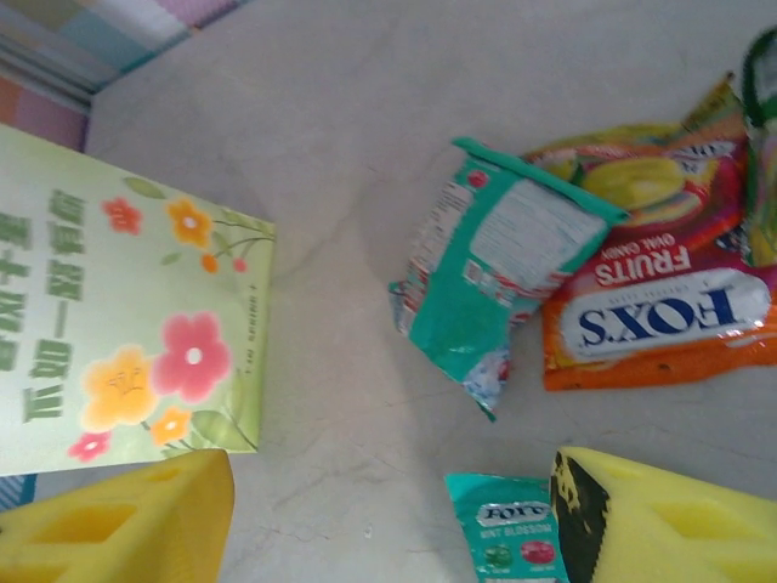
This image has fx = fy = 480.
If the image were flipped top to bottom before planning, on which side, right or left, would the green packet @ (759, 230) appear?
right
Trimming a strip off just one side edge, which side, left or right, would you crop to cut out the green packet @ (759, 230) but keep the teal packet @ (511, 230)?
right
